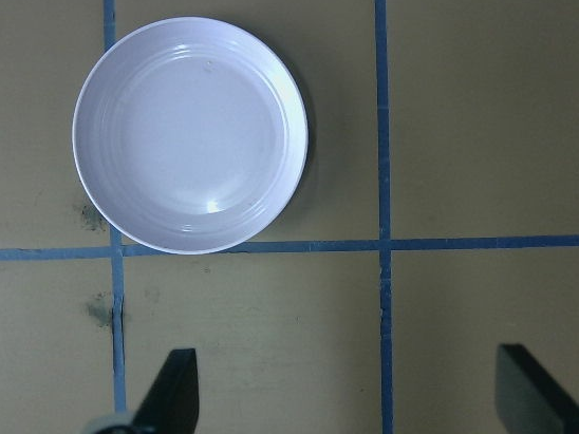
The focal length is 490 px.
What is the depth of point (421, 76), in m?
0.427
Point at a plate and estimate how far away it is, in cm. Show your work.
Pixel: (190, 121)
Opposite edges: (106, 52), (273, 219)
Apparent span = √((273 - 106)² + (219 - 52)²) = 236 px
True span ≈ 19.7 cm
Depth = focal length · true span / apparent span = 490 · 19.7 / 236 = 40.9 cm
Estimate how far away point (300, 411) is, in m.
0.435
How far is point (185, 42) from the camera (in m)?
0.419
